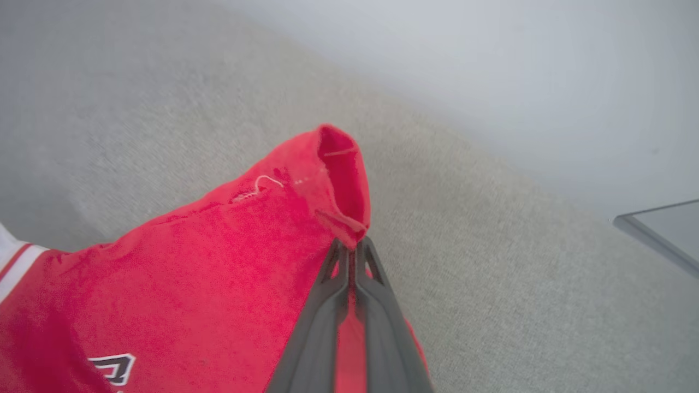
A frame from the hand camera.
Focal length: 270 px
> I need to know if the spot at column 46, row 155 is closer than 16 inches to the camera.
yes
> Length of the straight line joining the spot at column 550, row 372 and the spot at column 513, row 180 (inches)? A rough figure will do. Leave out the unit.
7
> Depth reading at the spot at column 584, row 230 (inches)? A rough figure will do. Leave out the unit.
10
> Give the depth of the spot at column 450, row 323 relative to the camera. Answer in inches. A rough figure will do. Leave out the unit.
9
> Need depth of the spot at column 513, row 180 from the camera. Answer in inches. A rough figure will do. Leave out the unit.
10
